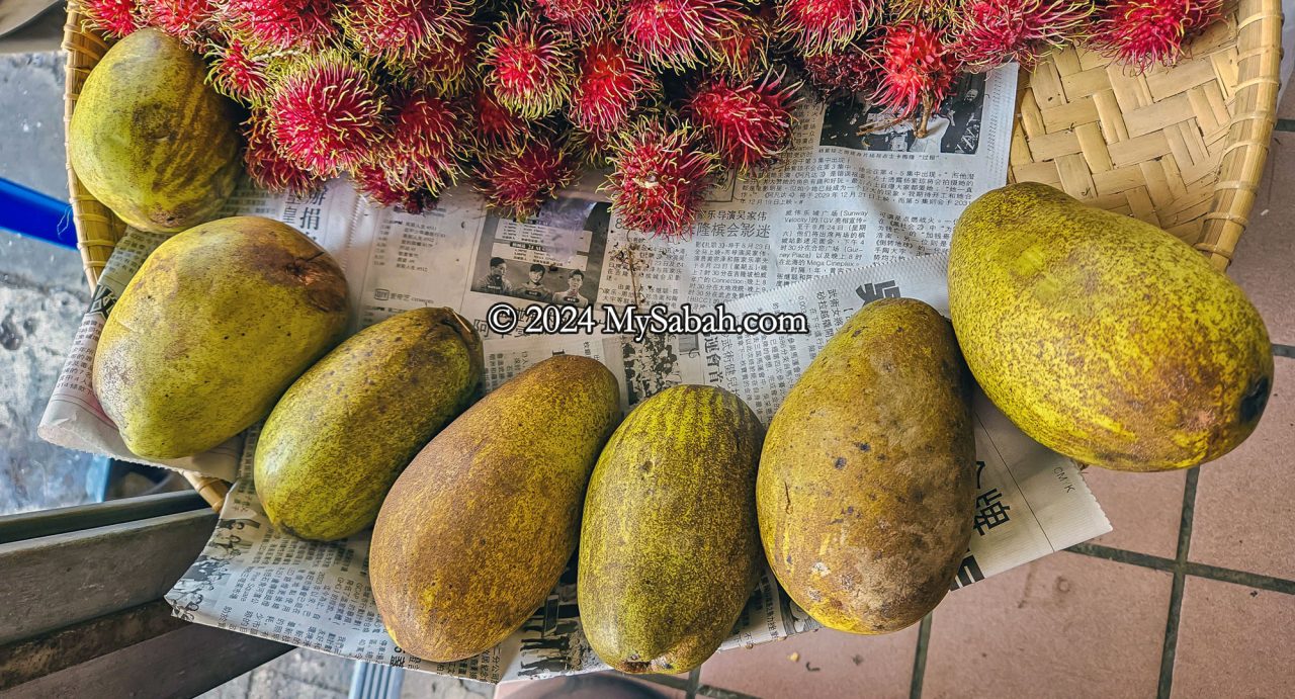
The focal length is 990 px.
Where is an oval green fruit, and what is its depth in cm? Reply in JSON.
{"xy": [873, 472], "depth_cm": 42.5}
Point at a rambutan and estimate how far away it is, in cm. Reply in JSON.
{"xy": [325, 111], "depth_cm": 53.2}
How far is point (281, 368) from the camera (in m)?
0.54
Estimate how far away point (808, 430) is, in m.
0.45
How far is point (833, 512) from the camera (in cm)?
42.5
